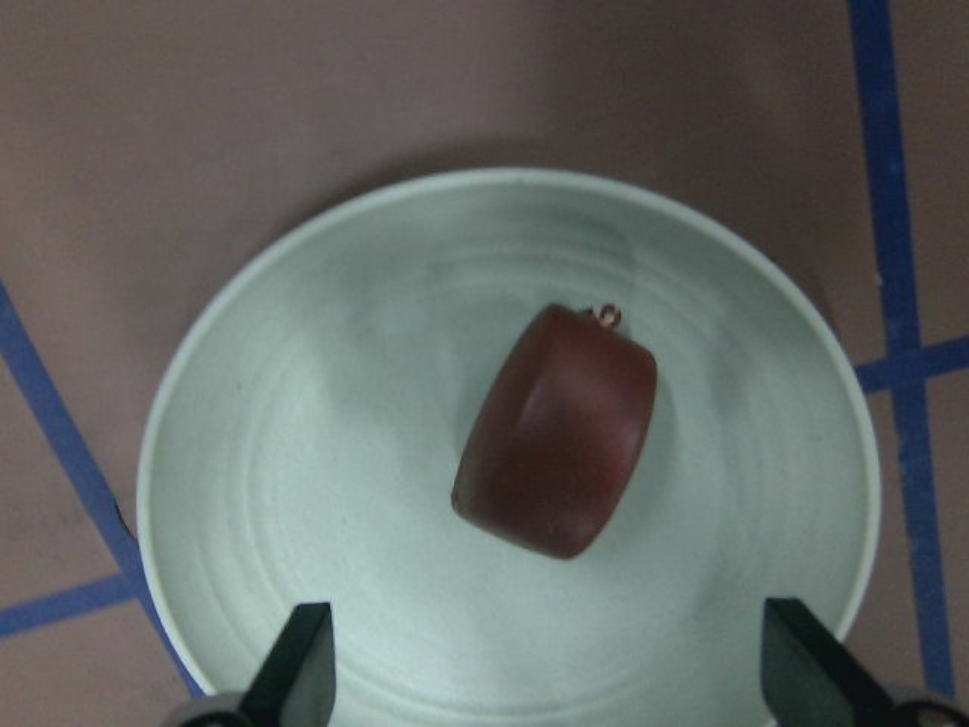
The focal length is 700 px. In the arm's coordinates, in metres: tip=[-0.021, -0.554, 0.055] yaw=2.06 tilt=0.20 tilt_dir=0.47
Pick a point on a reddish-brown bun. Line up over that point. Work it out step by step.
Reddish-brown bun: at (557, 432)
Spot straight below the gripper: (530, 508)
Offset right in the image: about 0.005 m
Offset up in the image: about 0.038 m
Image right, in the arm's axes = (cos(yaw), sin(yaw)) = (cos(2.06), sin(2.06)) = (-0.470, 0.883)
Image up, in the arm's axes = (-sin(yaw), cos(yaw)) = (-0.883, -0.470)
Move = offset right * image right + offset up * image up = 0.005 * (-0.470, 0.883) + 0.038 * (-0.883, -0.470) = (-0.036, -0.013) m
Target = tip + move = (-0.021, -0.554) + (-0.036, -0.013) = (-0.057, -0.567) m
Distance to move = sqrt((-0.036)^2 + (-0.013)^2) = 0.038 m
Lined up to begin with (within 0.02 m)? 0.038 >= 0.02, so no
